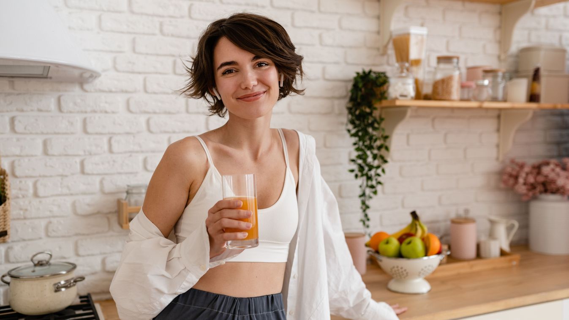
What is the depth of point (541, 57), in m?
2.48
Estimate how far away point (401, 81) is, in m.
2.04
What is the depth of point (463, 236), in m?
2.28
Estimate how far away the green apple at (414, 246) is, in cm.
185.1
